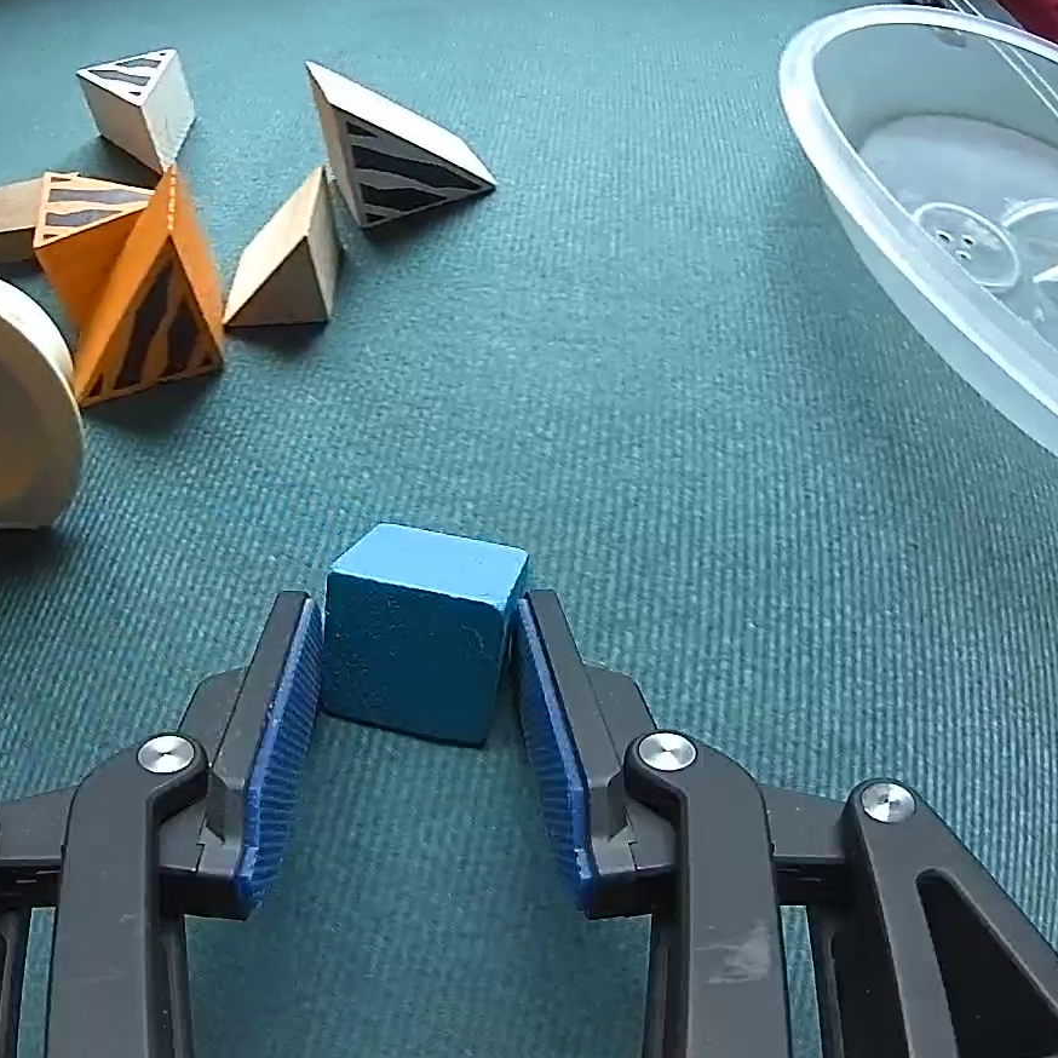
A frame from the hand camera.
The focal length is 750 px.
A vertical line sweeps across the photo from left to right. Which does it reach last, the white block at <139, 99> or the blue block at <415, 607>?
The blue block.
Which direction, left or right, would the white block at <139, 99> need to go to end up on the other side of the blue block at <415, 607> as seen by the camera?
Right.
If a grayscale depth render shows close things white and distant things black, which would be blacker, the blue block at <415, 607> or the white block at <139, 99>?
The white block.
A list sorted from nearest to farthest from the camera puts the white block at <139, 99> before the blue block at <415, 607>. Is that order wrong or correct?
Wrong.
